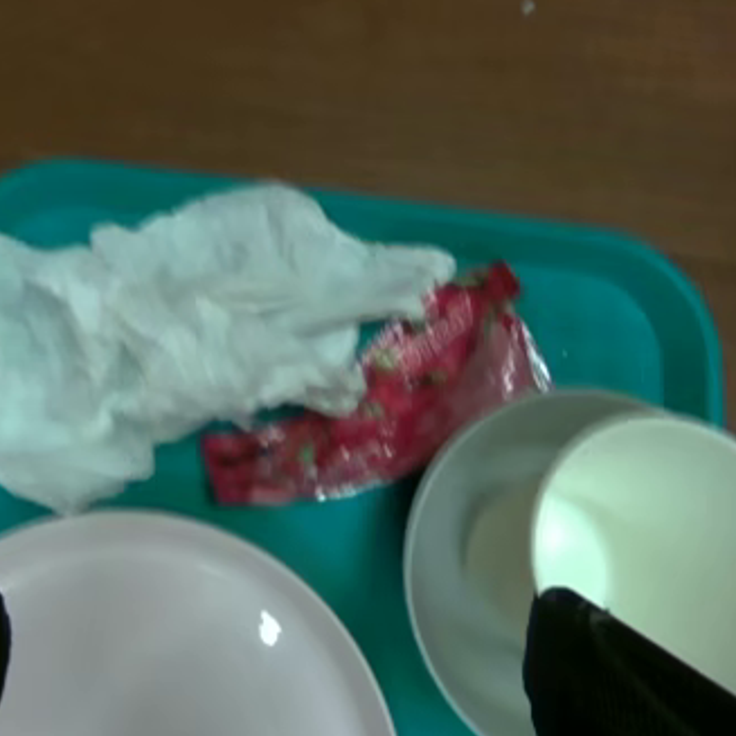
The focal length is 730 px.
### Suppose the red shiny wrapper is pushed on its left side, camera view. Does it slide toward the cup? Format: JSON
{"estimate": "yes"}

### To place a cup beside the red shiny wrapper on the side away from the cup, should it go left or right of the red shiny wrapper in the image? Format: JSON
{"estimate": "left"}

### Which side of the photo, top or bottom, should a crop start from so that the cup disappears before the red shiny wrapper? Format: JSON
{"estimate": "bottom"}

